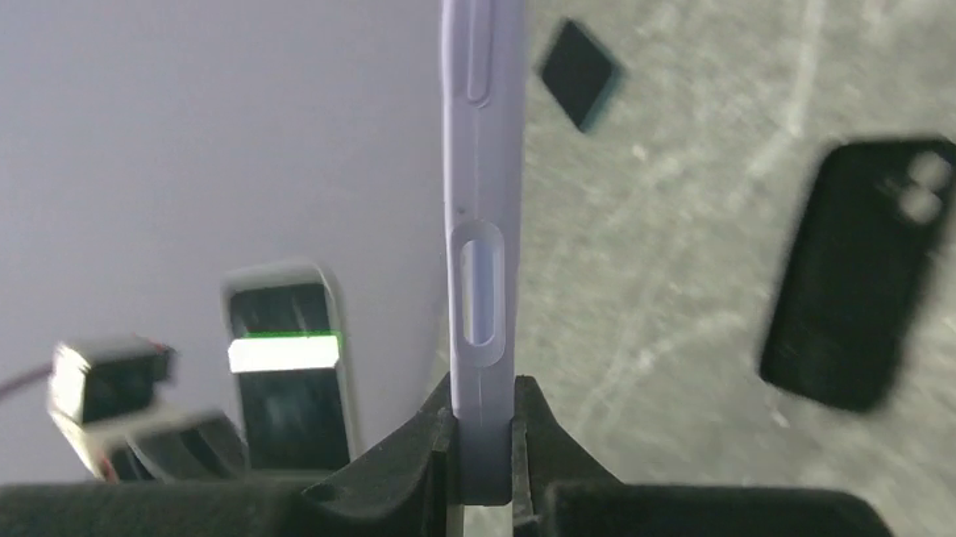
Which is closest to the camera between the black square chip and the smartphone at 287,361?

the smartphone

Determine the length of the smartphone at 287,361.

about 9.5 centimeters

